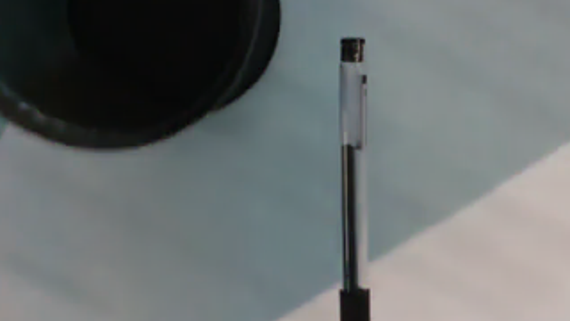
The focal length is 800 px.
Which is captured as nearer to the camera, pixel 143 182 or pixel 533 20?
pixel 533 20

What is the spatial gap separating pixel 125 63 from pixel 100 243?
75 mm

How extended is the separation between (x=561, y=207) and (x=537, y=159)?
2.3cm

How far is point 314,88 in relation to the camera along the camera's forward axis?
0.326 meters

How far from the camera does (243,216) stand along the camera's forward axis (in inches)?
13.22

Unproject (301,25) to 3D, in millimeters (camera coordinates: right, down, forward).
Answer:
(7, -54, 323)

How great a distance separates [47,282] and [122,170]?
0.057 metres

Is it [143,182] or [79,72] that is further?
[143,182]

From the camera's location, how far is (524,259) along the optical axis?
32.9 cm

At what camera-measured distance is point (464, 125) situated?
324 mm

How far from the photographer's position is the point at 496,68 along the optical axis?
319 mm

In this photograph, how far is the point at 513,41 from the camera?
12.50 inches

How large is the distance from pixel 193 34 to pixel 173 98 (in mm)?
27

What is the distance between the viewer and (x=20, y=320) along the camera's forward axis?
0.349 meters

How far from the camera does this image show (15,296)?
0.348 m

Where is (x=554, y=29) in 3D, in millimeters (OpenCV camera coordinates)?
(108, -53, 316)

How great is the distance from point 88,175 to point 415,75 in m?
0.140

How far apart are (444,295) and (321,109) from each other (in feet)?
0.307

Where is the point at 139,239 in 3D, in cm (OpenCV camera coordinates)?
(-6.0, 3.3, 34.0)

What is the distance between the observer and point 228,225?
337mm
